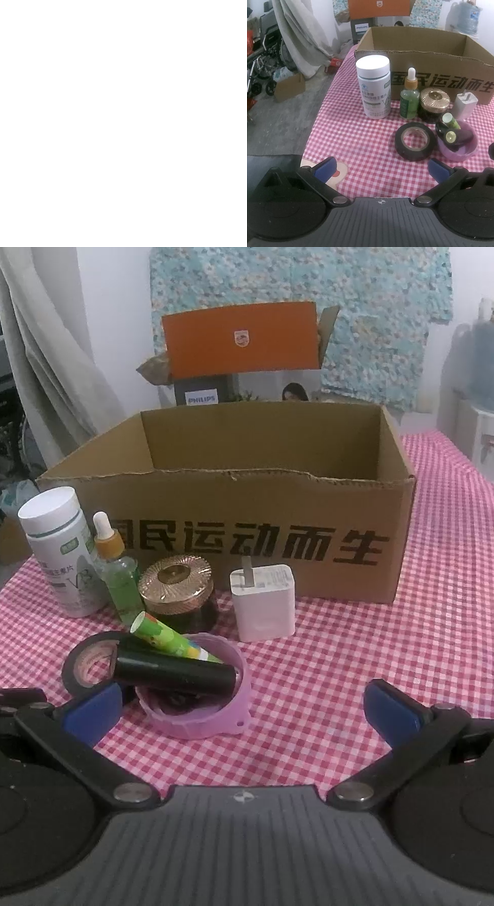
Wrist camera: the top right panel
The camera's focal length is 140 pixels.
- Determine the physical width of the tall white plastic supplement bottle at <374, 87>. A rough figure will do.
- 5 cm
